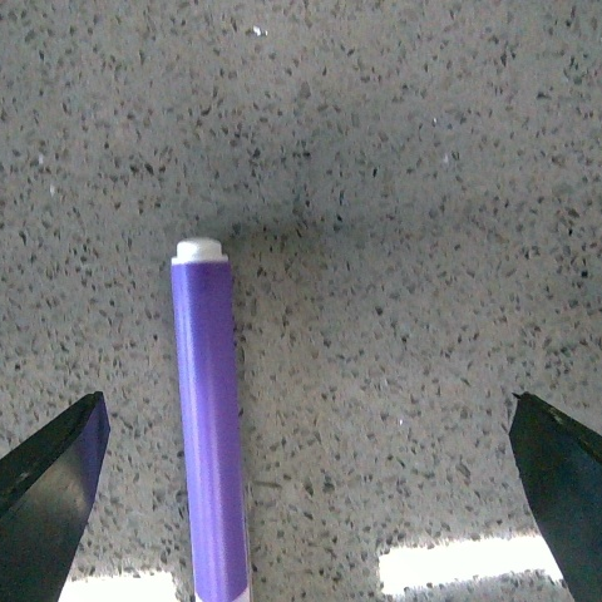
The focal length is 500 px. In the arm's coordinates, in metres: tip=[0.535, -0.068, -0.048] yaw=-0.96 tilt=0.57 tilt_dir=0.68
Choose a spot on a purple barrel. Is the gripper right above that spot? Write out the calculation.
Purple barrel: pixel (208, 440)
Going straight down, the gripper lands at: (295, 389)
Gap right in the image ≈ -0.022 m
Gap up in the image ≈ -0.013 m
Image right, in the arm's axes = (cos(yaw), sin(yaw)) = (cos(-0.96), sin(-0.96)) = (0.574, -0.819)
Image up, in the arm's axes = (-sin(yaw), cos(yaw)) = (0.819, 0.574)
Move = gap right × image right + gap up × image up = -0.022 × (0.574, -0.819) + (-0.013) × (0.819, 0.574) = (-0.023, 0.011) m
New position = tip + move = (0.535, -0.068) + (-0.023, 0.011) = (0.512, -0.057) m
Length of the move = √((-0.023)² + 0.011²) = 0.025 m
Lined up (within 0.02 m)? 0.025 ≥ 0.02, so no
